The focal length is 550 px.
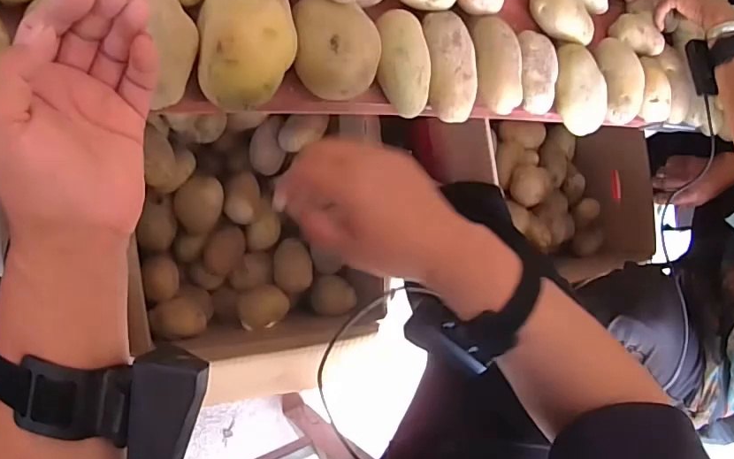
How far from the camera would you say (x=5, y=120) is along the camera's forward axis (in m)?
0.181

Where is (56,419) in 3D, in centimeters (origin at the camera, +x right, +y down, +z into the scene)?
(-13.4, 8.9, 20.4)

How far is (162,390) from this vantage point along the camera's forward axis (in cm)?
22.2

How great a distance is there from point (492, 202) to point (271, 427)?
0.478 metres

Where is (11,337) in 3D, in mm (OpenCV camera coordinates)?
(-159, 53, 206)

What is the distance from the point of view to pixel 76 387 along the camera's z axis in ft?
0.685

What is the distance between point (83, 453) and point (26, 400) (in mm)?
40

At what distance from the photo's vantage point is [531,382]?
0.368 m

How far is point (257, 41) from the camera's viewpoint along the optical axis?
0.338 metres

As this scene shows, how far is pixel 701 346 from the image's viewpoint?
70.0cm

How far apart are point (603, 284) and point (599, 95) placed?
1.024 feet

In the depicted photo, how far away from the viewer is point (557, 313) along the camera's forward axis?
0.359 m

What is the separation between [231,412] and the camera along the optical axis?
0.800 metres

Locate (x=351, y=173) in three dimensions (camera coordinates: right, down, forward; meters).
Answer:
(-0.010, -0.035, 0.348)

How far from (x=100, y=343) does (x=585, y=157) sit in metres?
0.965

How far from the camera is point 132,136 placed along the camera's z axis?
26.0 cm
